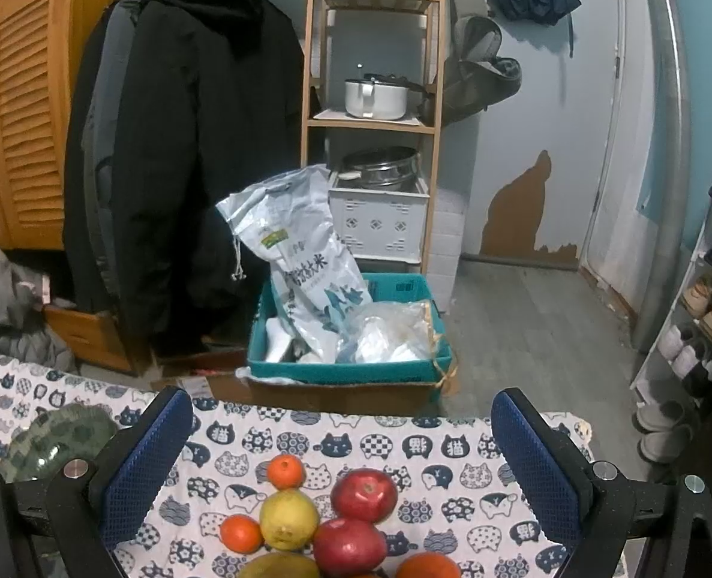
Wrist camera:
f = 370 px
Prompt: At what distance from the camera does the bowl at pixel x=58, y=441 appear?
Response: ~389 mm

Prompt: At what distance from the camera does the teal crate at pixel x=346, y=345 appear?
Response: ~663 mm

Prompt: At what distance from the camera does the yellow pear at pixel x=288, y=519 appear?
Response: ~312 mm

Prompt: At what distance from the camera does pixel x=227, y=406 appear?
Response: ~473 mm

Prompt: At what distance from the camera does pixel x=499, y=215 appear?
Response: ~1634 mm

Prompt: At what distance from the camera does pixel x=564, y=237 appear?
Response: ~1662 mm

